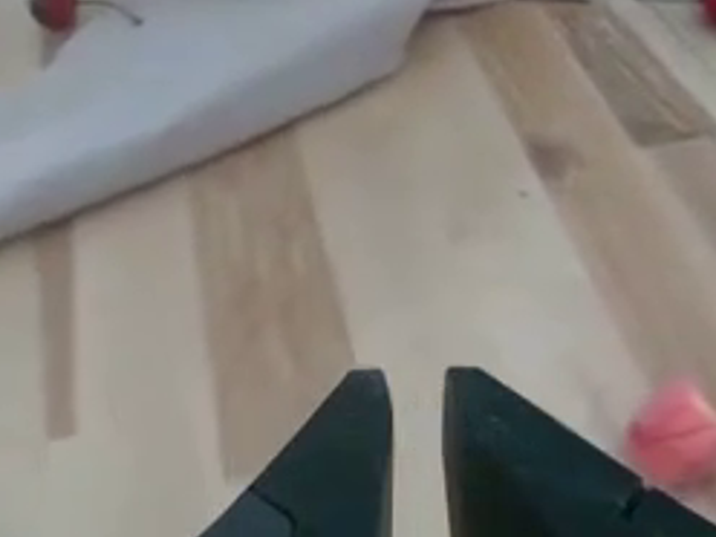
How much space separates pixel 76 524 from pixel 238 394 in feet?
0.198

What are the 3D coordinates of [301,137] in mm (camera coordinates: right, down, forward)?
(-23, -53, 374)

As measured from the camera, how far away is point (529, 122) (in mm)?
379

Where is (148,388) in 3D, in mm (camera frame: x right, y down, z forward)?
(-65, 37, 291)

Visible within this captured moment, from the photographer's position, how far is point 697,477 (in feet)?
0.848

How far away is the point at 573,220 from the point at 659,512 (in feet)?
0.909

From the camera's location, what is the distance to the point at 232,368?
0.296 meters

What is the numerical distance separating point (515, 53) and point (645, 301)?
0.146m

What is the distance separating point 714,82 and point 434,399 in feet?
0.672

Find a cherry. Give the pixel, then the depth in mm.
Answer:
(64, 1), 426 mm

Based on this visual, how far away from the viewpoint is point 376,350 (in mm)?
301

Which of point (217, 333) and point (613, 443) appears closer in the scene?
point (613, 443)

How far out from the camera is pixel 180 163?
0.356 m

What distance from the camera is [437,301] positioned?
1.033 feet

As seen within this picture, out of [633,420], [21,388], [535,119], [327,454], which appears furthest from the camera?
[535,119]

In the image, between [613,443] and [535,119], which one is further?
[535,119]

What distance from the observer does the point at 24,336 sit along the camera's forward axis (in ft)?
1.002

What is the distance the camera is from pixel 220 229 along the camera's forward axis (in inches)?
13.33
